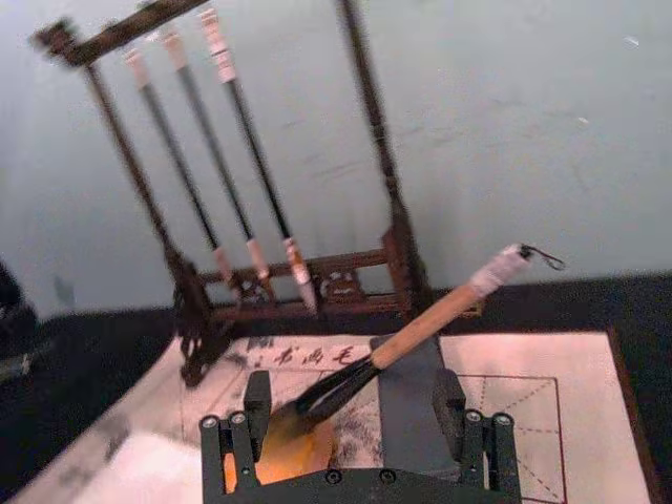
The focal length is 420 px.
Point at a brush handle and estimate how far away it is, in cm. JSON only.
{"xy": [509, 261], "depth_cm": 22.3}
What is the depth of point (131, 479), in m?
0.343
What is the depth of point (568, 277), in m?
0.414
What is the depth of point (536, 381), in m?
0.307
